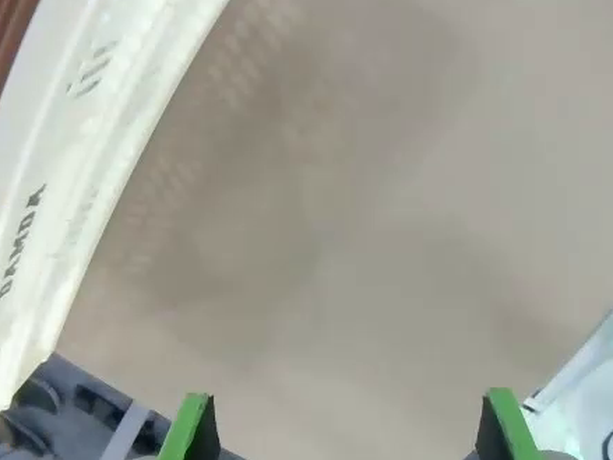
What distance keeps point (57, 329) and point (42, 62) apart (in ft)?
1.00

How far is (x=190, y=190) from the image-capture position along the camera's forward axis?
1.135 ft

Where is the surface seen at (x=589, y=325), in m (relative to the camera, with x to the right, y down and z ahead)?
(0.223, 0.072, 0.351)

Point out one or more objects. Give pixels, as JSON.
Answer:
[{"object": "basket", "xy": [131, 155]}]

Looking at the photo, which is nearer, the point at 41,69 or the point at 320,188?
the point at 41,69

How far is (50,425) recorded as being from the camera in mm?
1611

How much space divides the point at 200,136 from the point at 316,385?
0.21 meters

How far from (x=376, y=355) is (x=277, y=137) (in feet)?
0.59

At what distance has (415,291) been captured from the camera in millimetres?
355

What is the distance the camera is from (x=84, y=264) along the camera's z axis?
0.36 meters

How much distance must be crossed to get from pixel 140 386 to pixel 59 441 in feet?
5.19

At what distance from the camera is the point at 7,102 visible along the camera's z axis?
0.14 meters

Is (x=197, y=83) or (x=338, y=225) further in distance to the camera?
(x=338, y=225)

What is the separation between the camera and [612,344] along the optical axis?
0.49 metres

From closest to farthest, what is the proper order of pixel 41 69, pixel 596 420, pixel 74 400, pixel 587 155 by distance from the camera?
1. pixel 41 69
2. pixel 587 155
3. pixel 596 420
4. pixel 74 400

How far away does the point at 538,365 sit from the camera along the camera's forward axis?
368 millimetres

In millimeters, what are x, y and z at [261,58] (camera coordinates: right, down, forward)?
(-28, -109, 309)

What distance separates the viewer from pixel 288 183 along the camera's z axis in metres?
0.34
